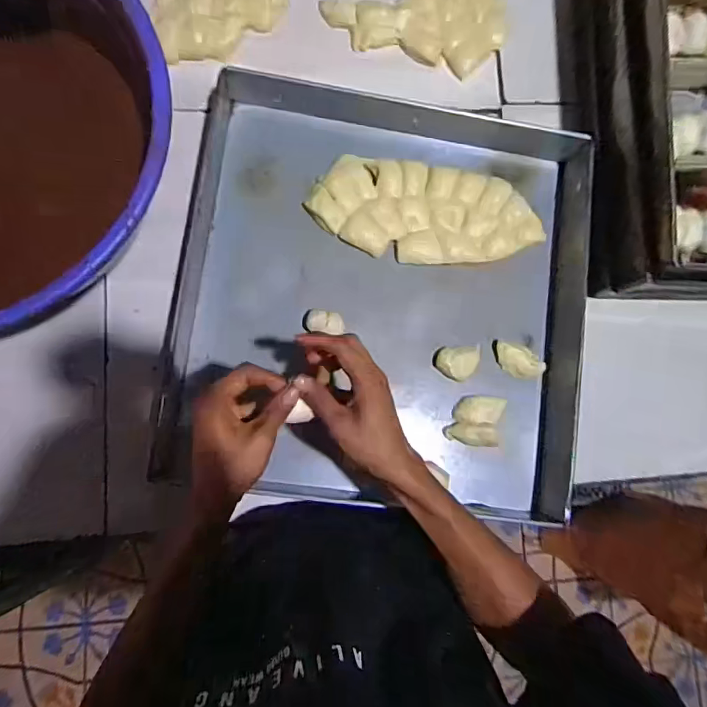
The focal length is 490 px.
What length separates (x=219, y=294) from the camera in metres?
0.576

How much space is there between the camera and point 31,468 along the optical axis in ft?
1.745

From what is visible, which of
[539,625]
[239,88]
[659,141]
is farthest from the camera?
[239,88]

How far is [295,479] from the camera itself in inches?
21.80

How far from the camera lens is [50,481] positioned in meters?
0.529

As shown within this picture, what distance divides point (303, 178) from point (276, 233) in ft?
0.254

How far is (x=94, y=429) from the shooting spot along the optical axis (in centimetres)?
54.1

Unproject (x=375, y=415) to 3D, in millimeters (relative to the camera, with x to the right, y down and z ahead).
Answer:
(19, 53, 417)

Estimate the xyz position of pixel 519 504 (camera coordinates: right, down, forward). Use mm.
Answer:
(199, 181, 584)

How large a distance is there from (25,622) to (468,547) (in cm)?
146.4

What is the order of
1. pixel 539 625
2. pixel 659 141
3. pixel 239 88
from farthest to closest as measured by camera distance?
pixel 239 88, pixel 659 141, pixel 539 625

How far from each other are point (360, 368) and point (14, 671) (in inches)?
61.68

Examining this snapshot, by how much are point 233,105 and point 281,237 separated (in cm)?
16.4

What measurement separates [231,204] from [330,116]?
162 mm

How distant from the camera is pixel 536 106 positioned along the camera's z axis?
647 millimetres

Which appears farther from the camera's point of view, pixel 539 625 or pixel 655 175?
pixel 655 175

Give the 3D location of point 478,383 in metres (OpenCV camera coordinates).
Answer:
(0.153, 0.036, 0.598)

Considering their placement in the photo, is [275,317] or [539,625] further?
[275,317]

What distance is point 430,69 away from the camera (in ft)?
2.063

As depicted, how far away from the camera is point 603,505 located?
135.8 cm

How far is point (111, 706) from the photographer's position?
1.209ft

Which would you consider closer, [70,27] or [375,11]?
[70,27]

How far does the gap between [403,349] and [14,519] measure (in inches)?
18.30
